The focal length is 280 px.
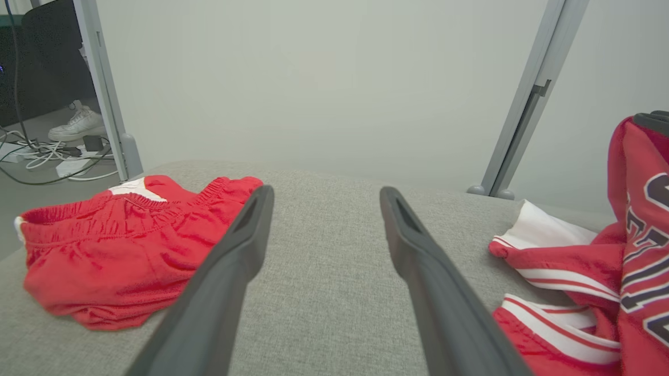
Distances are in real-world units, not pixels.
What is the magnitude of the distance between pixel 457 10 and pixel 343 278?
55.4cm

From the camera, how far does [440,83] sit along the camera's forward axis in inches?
23.13

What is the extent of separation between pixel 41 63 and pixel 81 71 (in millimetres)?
169

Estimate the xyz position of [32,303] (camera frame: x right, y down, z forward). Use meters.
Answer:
(-0.230, 0.088, 0.202)

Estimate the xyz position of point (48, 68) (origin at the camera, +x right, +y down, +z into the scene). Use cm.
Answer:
(-126.4, -52.9, 114.4)

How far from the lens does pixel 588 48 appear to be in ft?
1.665

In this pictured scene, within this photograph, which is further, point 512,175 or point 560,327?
point 512,175

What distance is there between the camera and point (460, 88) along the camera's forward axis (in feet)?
1.920

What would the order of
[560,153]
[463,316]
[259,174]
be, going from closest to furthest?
[463,316]
[259,174]
[560,153]

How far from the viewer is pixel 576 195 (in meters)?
0.651

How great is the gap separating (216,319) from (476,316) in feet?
0.188

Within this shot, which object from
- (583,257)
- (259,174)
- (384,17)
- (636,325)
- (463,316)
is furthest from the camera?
(384,17)

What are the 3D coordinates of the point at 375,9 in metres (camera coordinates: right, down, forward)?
(0.082, -0.357, 0.543)

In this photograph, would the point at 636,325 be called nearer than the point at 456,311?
No

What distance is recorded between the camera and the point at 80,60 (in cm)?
113.2

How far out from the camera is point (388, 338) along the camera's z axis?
0.656 ft

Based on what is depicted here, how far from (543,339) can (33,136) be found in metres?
1.894

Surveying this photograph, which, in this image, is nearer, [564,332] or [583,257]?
[564,332]

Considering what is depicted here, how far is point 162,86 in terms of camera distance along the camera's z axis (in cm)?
70.6

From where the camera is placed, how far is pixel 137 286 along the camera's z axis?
184 mm

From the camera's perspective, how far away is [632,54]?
0.495 m

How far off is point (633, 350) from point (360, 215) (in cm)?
23.6

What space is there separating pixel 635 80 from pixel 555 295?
0.581 metres
